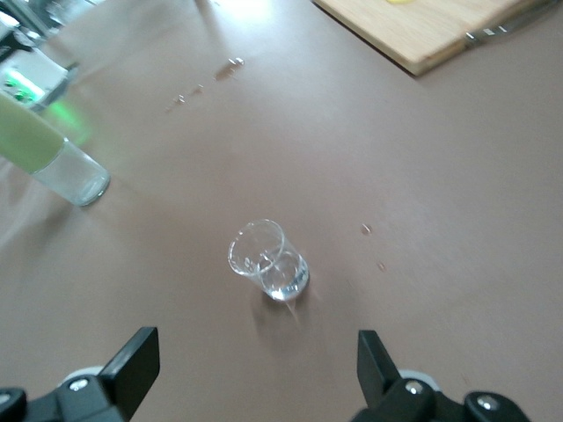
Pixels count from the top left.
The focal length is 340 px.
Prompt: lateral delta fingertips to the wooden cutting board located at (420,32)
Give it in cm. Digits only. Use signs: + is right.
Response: +17.4

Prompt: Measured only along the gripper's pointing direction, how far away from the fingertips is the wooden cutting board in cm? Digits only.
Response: 26.0

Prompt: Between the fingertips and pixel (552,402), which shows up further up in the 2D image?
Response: the fingertips

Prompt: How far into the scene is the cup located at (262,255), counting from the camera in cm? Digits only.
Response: 31.1

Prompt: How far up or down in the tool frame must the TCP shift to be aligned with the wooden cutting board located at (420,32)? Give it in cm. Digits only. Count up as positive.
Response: +24.2

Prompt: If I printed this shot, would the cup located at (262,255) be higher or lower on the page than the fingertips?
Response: higher

